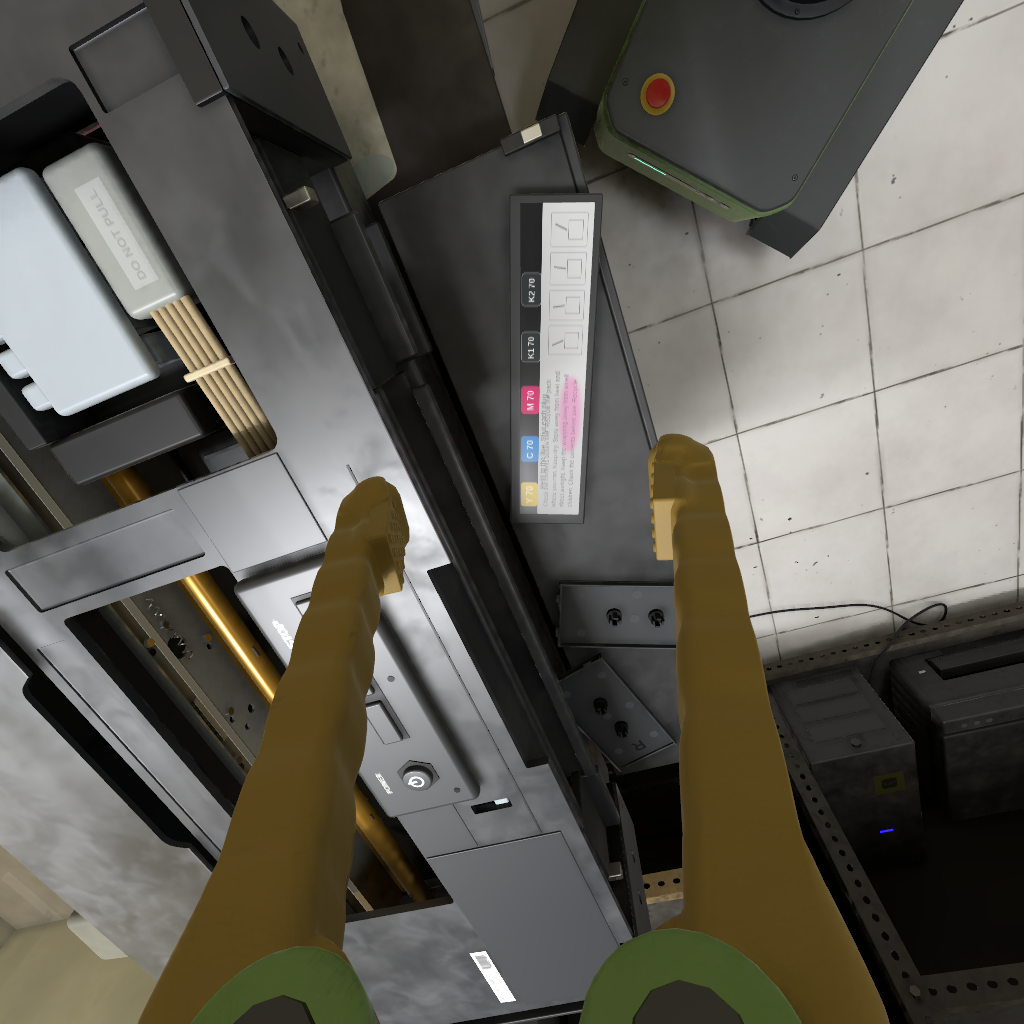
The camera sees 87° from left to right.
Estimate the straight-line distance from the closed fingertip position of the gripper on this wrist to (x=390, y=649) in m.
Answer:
0.17

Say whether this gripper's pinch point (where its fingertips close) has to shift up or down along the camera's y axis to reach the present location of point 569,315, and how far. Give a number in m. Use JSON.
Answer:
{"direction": "up", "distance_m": 0.125}

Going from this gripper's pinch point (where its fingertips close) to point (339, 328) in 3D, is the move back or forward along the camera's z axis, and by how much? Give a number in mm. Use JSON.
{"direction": "forward", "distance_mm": 64}

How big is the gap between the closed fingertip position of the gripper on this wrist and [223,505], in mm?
182

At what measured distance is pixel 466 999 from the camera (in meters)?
0.47

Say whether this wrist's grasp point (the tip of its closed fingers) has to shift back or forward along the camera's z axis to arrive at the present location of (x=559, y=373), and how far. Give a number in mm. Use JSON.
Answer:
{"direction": "forward", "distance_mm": 200}

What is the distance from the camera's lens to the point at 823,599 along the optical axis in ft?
4.44

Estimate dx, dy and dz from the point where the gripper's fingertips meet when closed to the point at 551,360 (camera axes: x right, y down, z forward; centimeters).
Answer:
(2.3, -9.9, 19.7)

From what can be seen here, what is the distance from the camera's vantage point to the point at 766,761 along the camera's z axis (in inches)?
2.51

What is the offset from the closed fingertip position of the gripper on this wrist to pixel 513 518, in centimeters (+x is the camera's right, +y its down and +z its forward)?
(-0.3, 1.1, 24.9)

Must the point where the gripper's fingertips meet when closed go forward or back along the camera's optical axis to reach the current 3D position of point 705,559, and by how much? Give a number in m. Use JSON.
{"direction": "back", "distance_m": 0.067}

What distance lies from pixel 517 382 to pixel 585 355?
50 mm

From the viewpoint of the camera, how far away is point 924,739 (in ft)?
4.08

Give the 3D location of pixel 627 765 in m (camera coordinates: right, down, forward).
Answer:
(0.116, 0.254, 0.537)

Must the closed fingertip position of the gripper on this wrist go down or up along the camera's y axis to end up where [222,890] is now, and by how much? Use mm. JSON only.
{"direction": "down", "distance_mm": 49}

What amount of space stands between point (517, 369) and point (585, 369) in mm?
47

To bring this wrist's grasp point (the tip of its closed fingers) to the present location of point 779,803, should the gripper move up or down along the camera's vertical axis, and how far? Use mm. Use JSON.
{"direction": "down", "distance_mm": 38}

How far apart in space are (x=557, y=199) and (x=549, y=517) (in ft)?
0.71

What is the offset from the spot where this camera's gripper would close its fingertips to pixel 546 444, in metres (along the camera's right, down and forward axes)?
(0.022, -0.044, 0.222)

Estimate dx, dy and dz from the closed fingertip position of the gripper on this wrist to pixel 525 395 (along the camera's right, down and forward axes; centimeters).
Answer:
(0.6, -7.7, 20.8)
